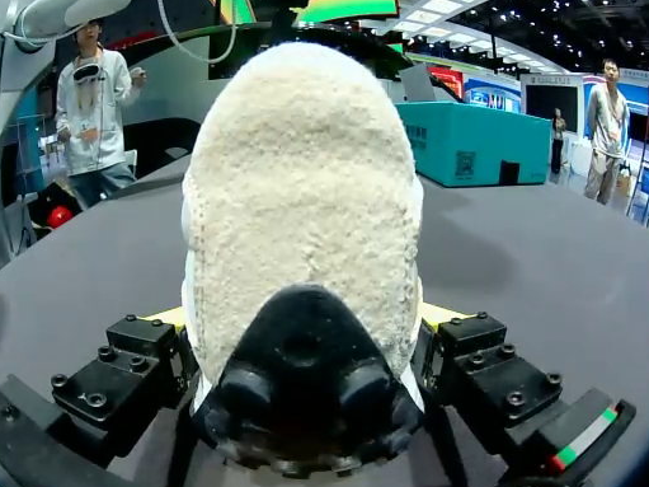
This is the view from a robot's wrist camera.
Prompt: Tell me how far into the scene the surface at (206, 47) sits, measured from the camera.
Response: Around 190.9 cm.

Prompt: The surface at (150, 338) or the surface at (88, 240): which one is farther away from the camera?
Response: The surface at (88, 240).

Prompt: Range to the surface at (413, 193)?
Response: Around 7.4 cm.

Prompt: Looking at this photo, what's the depth of the surface at (468, 130)?
Response: Around 36.6 cm.

Prompt: Of the surface at (441, 4) and the surface at (135, 296), which one is farther from the camera?
Response: The surface at (441, 4).

Prompt: How far does the surface at (150, 338) sit from the surface at (468, 130)?
Response: Around 46.6 cm.

